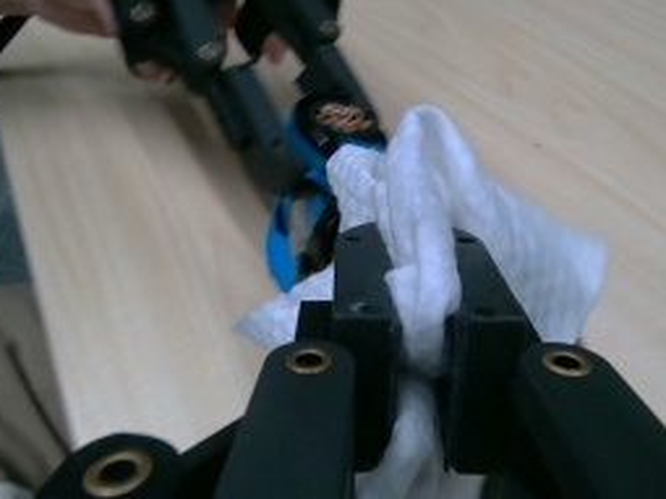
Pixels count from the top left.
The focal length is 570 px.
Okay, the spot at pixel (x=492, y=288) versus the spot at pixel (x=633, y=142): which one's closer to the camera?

spot at pixel (x=492, y=288)

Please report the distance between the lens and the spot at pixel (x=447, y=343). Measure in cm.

8.0

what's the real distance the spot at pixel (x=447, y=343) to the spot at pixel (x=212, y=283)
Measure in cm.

14.7

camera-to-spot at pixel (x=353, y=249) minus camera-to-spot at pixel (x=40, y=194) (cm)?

-16.0

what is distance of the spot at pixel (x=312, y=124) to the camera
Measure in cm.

18.8

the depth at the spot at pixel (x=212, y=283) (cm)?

21.4

